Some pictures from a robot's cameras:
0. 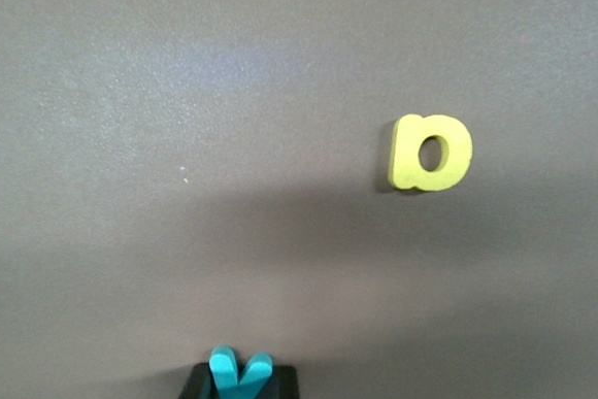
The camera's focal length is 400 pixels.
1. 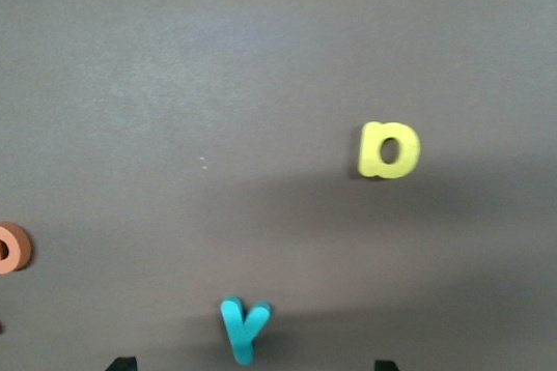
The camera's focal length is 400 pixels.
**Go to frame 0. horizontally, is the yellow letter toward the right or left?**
Right

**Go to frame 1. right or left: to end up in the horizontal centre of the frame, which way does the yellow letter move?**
Left

